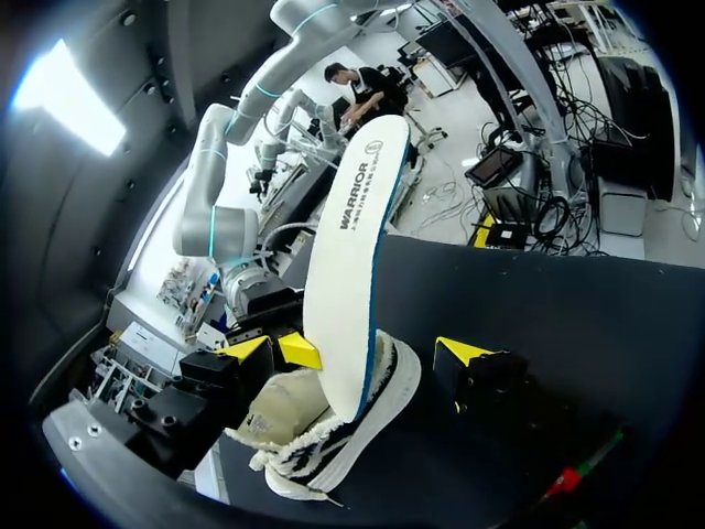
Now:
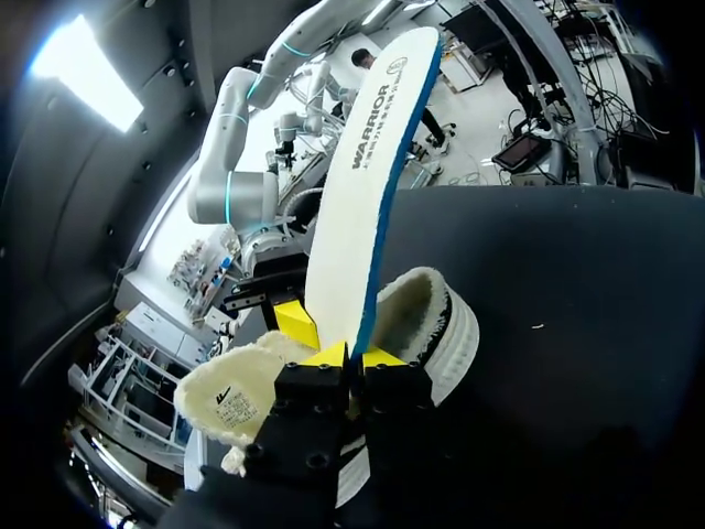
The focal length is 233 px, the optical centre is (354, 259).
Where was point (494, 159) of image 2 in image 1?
[467, 173]
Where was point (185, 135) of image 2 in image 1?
[167, 151]
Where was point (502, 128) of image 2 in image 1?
[478, 135]
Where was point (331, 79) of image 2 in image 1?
[306, 100]
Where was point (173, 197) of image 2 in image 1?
[158, 215]
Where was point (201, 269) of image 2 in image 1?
[189, 286]
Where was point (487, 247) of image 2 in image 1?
[430, 302]
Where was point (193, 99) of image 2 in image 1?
[173, 115]
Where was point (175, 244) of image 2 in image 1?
[162, 262]
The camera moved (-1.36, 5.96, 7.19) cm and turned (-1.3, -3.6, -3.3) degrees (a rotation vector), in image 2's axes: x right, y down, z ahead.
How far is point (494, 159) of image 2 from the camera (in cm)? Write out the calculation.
In image 1: (467, 173)
Lens distortion: too large to triangulate
Depth by eye ≈ 84.7 cm
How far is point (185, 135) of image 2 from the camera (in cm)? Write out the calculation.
In image 1: (167, 151)
Lens distortion: too large to triangulate
Depth by eye ≈ 303.4 cm
